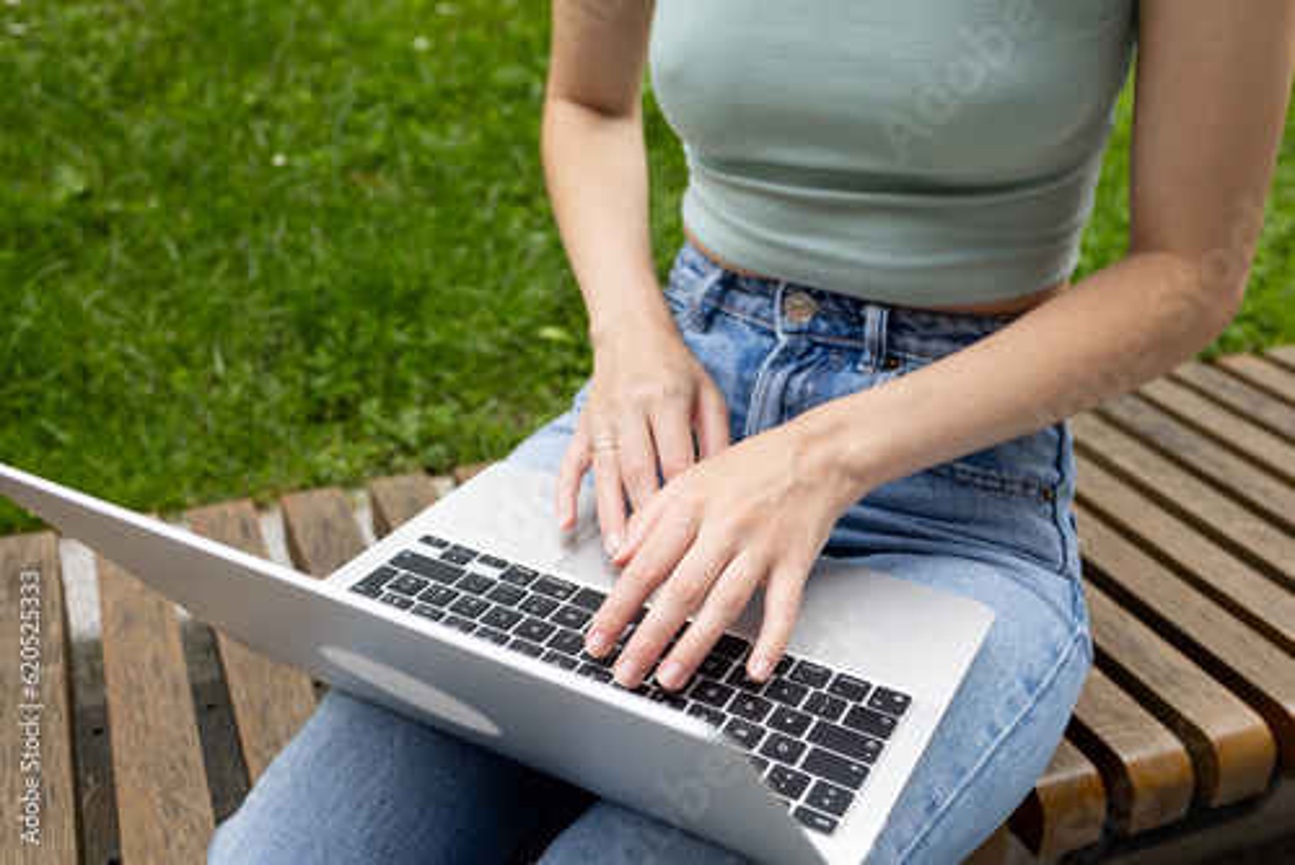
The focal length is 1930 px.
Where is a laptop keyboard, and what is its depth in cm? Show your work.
Pixel: (760, 718)
Opposite edges: (392, 563), (874, 760)
Size in the image = sqrt((874 - 392)^2 + (760 - 563)^2) = 521 px
Actual size: about 24.0 cm
Depth = focal length * actual size / size in the image = 1930 * 24.0 / 521 = 88.9 cm
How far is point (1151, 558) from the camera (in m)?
1.31
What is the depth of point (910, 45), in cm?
95.8
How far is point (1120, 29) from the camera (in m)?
0.94
